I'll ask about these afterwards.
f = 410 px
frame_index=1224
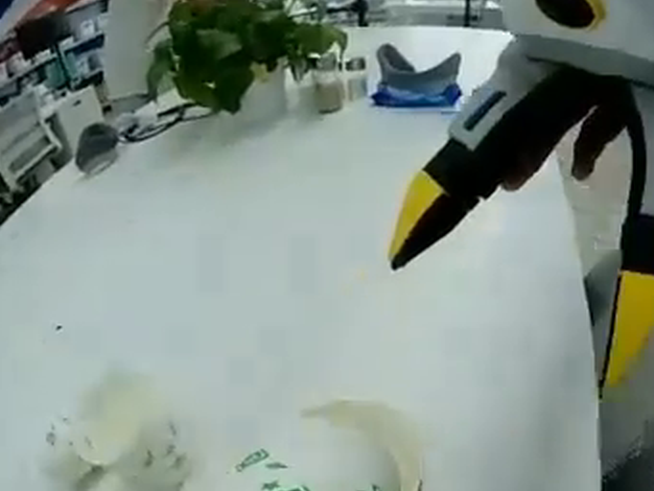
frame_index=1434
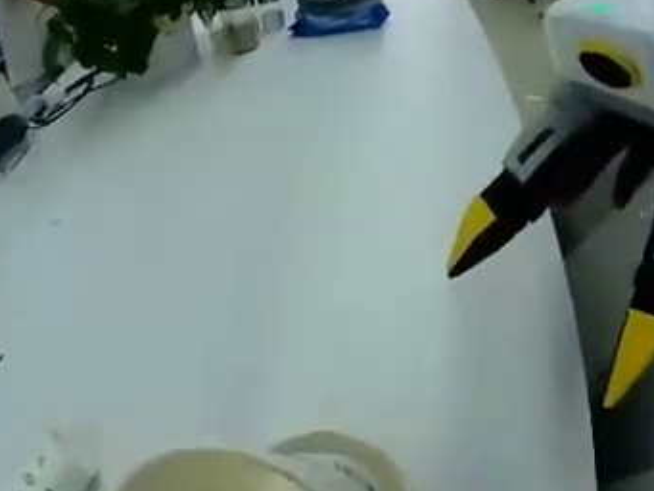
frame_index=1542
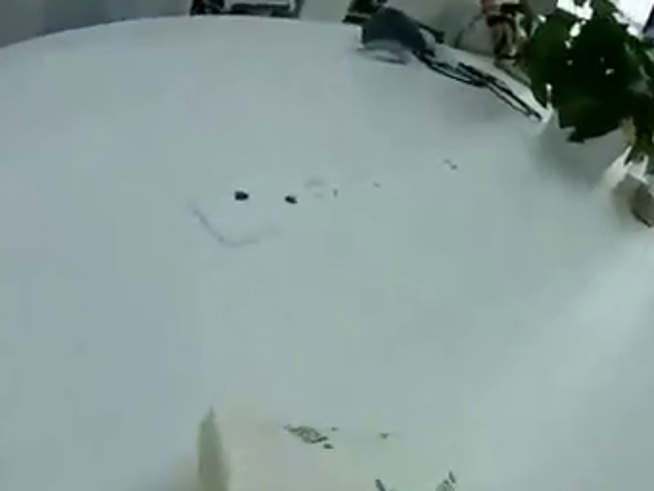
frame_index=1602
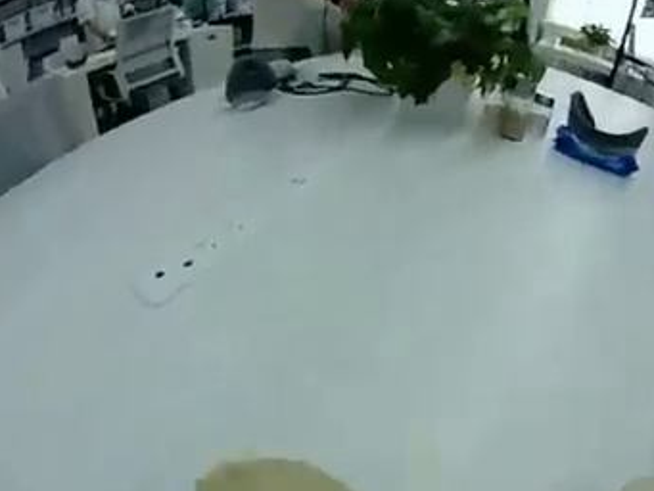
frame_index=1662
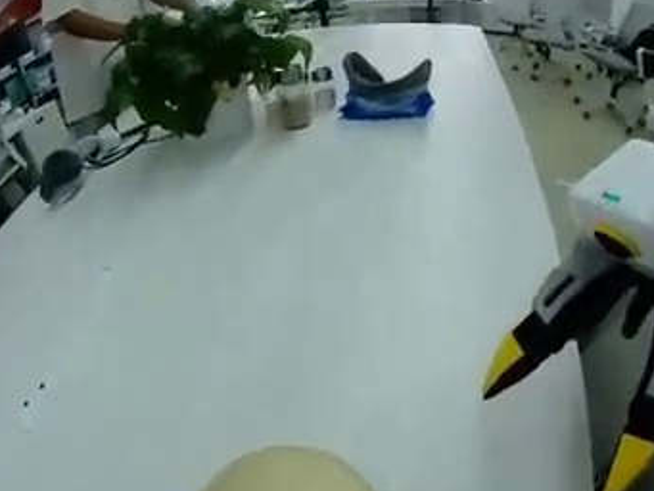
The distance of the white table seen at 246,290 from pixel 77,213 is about 517 mm.
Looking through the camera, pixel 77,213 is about 720 mm away.
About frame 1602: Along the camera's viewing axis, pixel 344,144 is 669 mm out.
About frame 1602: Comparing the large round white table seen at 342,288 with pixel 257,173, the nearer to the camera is the large round white table seen at 342,288.
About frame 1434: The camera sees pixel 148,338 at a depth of 330 mm.
